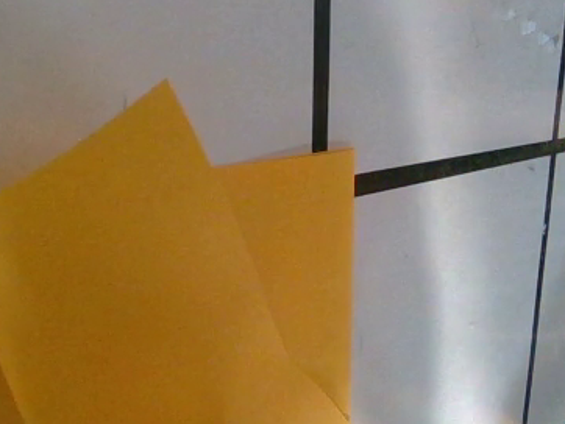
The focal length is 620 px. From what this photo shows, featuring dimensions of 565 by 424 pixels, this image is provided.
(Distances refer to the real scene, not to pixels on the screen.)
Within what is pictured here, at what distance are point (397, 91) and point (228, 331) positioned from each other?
0.181 ft

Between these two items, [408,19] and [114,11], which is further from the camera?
[408,19]

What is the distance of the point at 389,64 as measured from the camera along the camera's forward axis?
0.11 m

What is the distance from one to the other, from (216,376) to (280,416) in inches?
0.71

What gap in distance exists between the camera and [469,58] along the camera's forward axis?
0.438ft

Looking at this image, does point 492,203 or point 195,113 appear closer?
point 195,113

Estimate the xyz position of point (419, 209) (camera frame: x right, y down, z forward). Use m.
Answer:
(0.027, 0.000, 0.127)

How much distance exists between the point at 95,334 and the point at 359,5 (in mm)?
67

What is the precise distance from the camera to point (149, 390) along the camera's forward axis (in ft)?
0.26

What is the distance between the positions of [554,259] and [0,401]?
0.546 ft

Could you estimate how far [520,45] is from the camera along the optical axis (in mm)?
151

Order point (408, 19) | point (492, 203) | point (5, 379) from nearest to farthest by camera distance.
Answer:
point (5, 379), point (408, 19), point (492, 203)

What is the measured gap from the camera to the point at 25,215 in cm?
6.4

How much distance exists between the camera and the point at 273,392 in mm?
97

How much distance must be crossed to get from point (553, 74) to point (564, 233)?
0.05 m

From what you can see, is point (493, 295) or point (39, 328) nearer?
point (39, 328)

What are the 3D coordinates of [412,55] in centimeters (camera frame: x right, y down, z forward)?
(2.3, -2.8, 11.7)

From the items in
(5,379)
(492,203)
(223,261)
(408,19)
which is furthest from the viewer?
(492,203)

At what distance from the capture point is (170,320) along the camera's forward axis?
0.263 feet

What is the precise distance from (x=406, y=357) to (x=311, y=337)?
0.117 feet

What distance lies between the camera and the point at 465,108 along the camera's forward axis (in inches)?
5.34

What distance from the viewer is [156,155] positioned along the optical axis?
2.97 inches

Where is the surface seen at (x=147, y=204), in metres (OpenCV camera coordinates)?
(-0.017, -0.001, 0.075)
